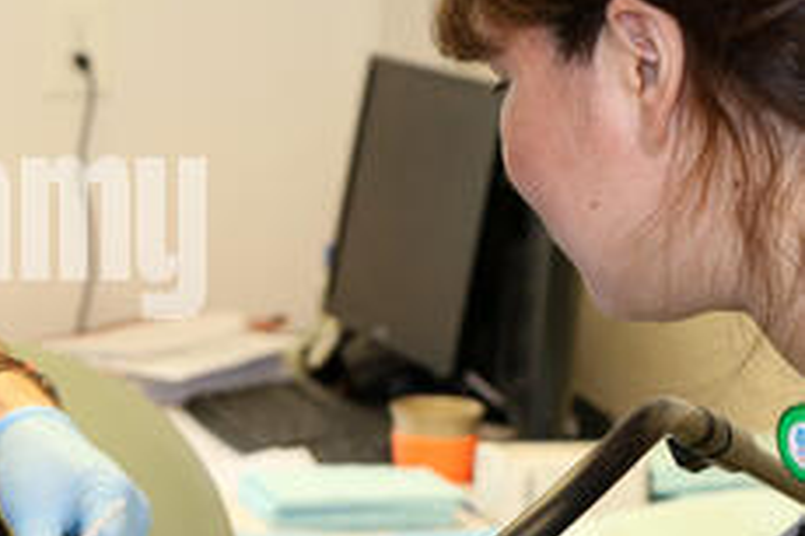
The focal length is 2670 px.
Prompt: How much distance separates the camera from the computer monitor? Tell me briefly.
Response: Estimated at 232 centimetres.

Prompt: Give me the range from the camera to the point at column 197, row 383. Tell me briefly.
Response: Depth: 252 centimetres.

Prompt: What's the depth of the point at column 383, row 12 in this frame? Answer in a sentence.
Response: The point at column 383, row 12 sits about 281 centimetres away.

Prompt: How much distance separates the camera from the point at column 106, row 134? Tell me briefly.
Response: 275 centimetres.

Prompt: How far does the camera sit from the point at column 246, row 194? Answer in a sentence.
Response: It's 282 centimetres away.

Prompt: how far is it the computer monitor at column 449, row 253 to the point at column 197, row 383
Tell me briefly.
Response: Approximately 31 centimetres.

